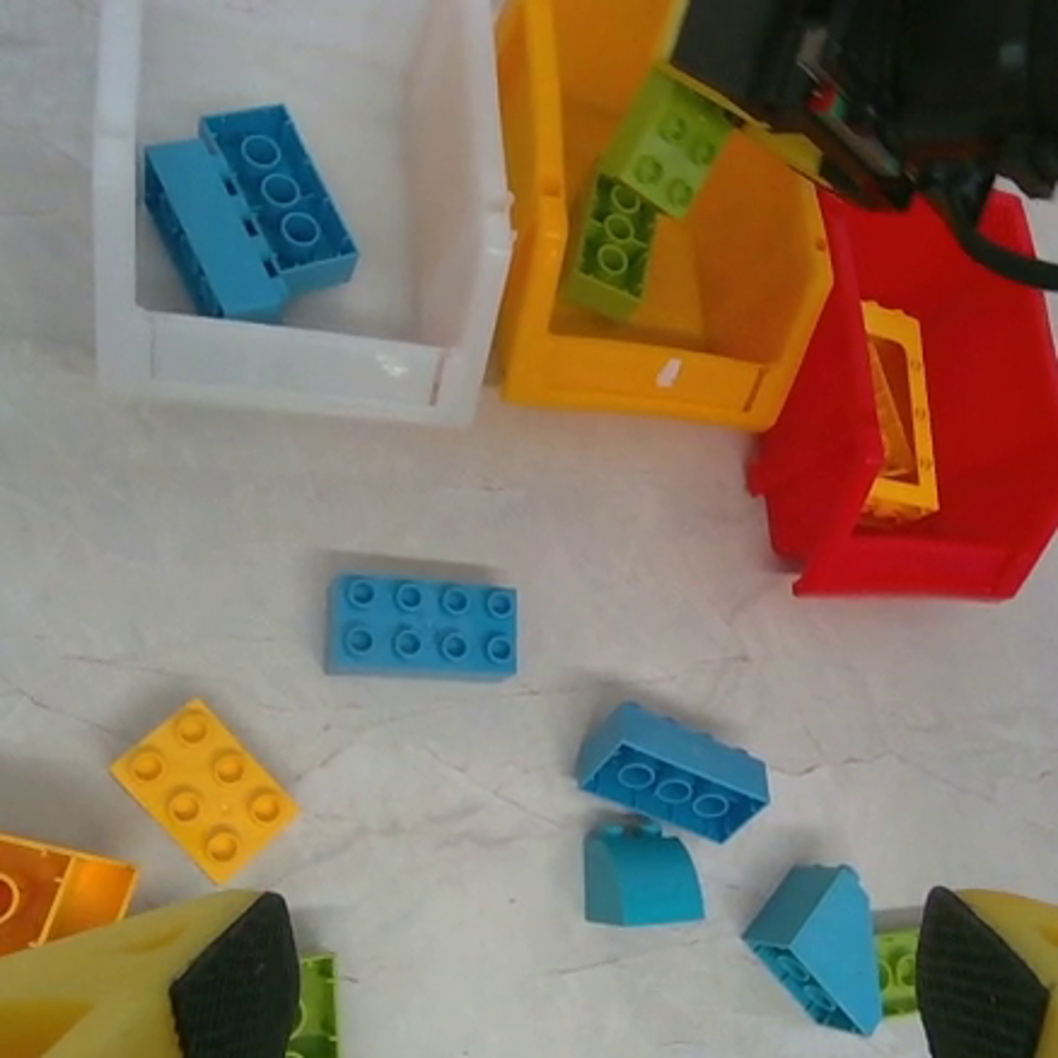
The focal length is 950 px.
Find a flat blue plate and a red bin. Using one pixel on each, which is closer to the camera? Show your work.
Flat blue plate: at (421, 624), depth ≈ 32.3 cm
Red bin: at (977, 460), depth ≈ 43.6 cm
Compare the depths: 32.3 < 43.6
Answer: flat blue plate
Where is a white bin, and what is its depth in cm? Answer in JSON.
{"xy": [300, 363], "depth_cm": 30.7}
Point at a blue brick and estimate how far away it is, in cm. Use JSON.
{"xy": [667, 774], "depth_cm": 34.1}
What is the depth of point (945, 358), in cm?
45.3
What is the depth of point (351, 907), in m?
0.309
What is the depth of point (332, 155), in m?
0.372
